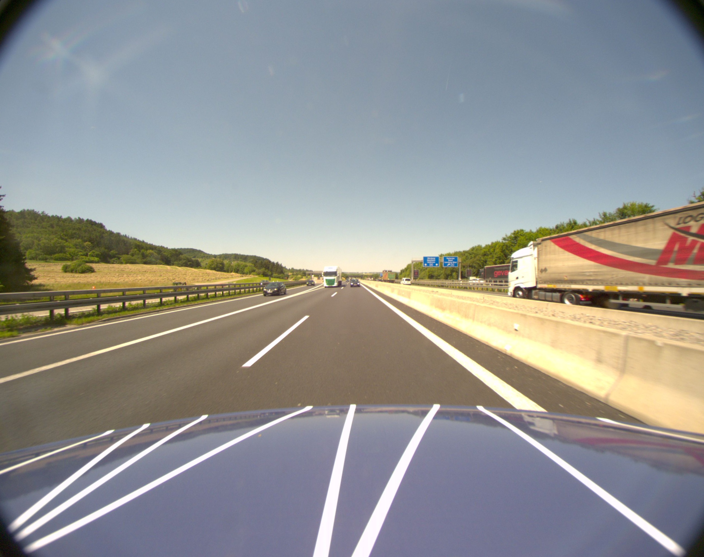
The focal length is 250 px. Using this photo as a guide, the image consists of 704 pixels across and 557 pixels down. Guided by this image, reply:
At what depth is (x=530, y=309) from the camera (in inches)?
306

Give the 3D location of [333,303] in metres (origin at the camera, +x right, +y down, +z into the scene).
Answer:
(-1.33, 1.49, 16.75)

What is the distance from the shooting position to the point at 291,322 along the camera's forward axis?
9.67 m

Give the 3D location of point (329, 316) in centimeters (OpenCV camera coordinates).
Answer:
(-106, 154, 1099)

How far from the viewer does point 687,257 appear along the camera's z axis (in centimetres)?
841

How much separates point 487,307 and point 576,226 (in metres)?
58.5

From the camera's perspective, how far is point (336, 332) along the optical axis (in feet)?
24.9

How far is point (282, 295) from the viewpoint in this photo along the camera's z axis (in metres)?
25.4

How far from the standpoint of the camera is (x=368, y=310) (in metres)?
12.5

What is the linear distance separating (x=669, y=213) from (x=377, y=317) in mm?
11141

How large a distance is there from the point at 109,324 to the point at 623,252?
2224cm

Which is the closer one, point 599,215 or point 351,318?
point 351,318

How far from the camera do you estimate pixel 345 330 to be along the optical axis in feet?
25.9

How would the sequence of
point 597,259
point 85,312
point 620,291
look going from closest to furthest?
point 620,291 → point 597,259 → point 85,312

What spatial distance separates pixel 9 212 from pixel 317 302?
54496 mm

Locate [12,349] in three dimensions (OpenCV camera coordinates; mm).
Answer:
(-9359, 1881, 6792)

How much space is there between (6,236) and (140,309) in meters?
43.7

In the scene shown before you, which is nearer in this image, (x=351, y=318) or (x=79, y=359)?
(x=79, y=359)

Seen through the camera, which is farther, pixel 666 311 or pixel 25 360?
pixel 666 311

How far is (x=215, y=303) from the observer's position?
773 inches

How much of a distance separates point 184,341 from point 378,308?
8791mm

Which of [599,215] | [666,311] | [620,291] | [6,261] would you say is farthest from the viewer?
[599,215]

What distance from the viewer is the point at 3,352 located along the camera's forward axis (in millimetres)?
6572
